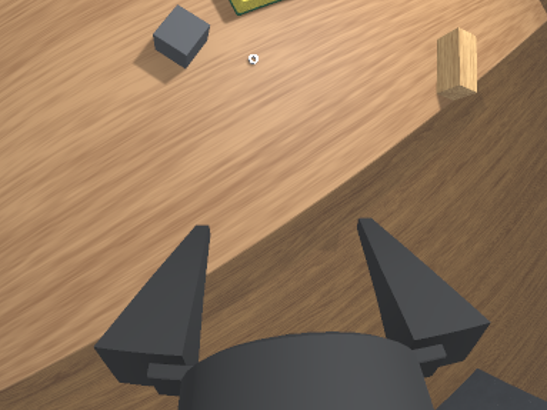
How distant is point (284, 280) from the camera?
3.406 ft

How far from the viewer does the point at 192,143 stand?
1.132 ft

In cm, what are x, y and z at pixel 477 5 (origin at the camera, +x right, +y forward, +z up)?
(33.8, 44.3, 31.0)

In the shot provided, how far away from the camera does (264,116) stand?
36.3cm

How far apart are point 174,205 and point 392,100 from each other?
10.97 inches

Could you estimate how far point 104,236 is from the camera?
1.073ft

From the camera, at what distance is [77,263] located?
32.1 cm

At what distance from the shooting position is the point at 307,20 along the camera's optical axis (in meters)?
0.370

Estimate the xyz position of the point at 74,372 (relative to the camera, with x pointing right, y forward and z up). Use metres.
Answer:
(-0.589, 0.890, -0.531)

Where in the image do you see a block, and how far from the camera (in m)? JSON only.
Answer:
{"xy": [180, 36], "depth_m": 0.298}

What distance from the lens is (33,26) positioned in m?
0.291

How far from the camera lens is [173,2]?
0.331 meters
